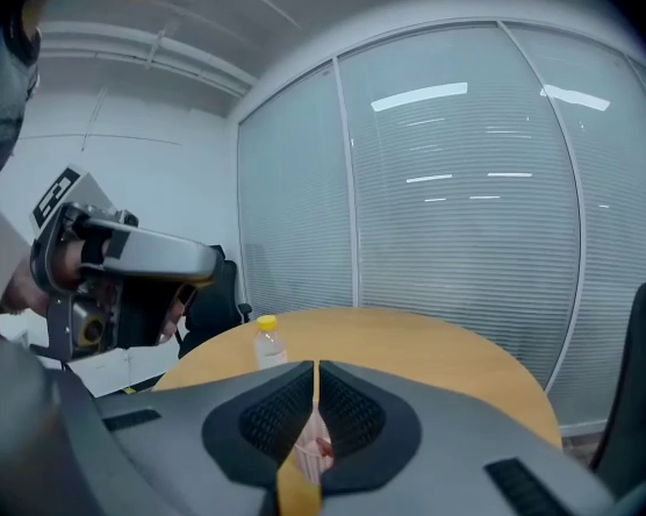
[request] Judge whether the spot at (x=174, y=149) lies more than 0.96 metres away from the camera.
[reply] Yes
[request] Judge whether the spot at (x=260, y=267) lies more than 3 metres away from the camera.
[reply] No
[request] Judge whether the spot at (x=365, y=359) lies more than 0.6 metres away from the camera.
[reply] No
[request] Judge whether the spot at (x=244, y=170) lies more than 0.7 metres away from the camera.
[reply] Yes
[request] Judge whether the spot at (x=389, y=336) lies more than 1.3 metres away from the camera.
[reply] No
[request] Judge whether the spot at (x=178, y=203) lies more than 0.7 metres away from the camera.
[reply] Yes
